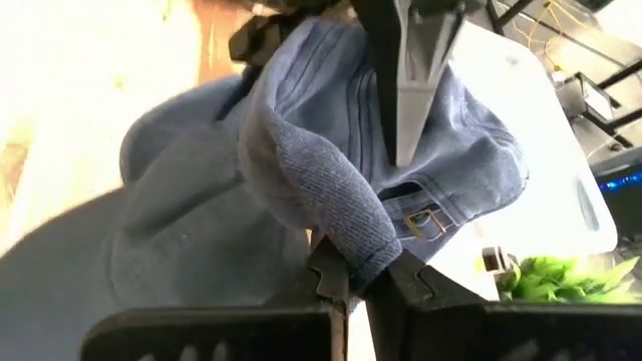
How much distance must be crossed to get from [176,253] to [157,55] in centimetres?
23.8

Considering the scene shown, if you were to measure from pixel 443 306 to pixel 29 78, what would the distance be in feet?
1.216

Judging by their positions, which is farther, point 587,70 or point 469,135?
point 587,70

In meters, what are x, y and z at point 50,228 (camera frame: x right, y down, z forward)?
(-0.203, 0.035, 0.235)

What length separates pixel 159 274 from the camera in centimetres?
20.4

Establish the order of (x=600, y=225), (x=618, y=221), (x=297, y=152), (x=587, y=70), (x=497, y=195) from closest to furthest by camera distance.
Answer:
(x=297, y=152), (x=497, y=195), (x=600, y=225), (x=618, y=221), (x=587, y=70)

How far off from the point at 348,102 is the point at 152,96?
25.8cm

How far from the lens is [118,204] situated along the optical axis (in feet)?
0.818

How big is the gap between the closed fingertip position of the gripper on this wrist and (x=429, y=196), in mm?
49

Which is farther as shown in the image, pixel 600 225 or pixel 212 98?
pixel 600 225

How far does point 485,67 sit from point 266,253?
361 mm

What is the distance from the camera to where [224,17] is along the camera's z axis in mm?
401

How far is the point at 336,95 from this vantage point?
14.1 cm

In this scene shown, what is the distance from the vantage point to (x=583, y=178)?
0.350 m

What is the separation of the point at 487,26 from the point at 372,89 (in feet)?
10.785

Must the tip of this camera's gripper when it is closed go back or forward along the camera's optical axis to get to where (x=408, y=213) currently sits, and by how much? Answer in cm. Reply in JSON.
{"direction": "forward", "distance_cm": 3.1}

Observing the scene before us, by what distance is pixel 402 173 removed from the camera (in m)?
0.145

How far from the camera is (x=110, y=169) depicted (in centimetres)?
27.7

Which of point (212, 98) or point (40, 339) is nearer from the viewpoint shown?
point (40, 339)

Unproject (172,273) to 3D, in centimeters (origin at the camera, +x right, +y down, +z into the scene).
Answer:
(-9.9, 5.9, 20.5)

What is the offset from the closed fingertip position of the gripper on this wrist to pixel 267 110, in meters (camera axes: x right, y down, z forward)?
(-0.031, -0.042, 0.002)

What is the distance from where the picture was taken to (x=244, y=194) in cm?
24.7

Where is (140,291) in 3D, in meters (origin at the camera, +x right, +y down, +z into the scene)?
(-0.118, 0.070, 0.203)

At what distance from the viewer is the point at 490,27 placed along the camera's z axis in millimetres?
2843

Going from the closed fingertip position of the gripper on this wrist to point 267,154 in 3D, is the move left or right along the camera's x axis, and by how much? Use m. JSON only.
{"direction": "left", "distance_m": 0.031}

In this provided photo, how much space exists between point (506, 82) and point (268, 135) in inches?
16.79

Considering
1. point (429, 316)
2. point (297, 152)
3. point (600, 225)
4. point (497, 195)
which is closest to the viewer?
point (429, 316)
